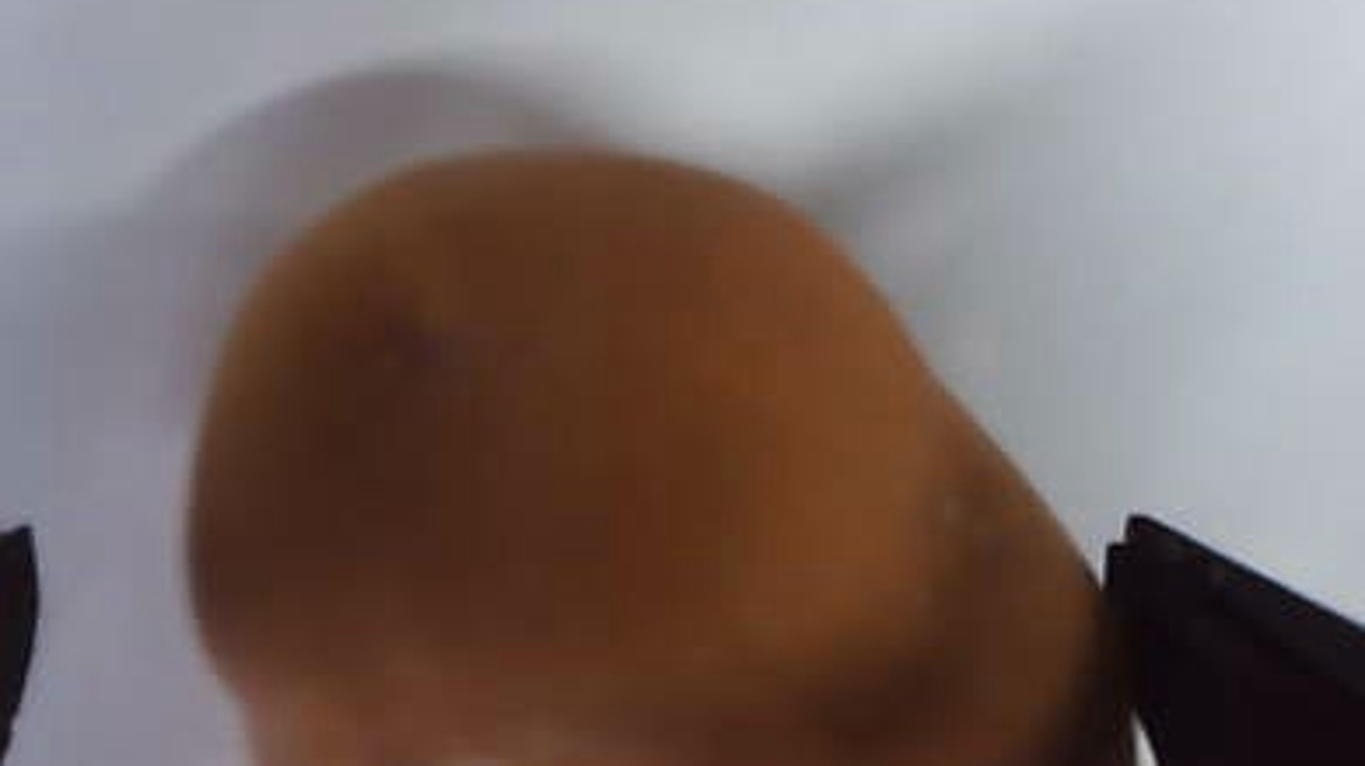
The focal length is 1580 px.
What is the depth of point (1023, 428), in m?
0.175
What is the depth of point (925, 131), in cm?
17.0
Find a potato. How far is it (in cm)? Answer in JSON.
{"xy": [642, 624], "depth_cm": 10.1}
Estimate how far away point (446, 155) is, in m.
0.157
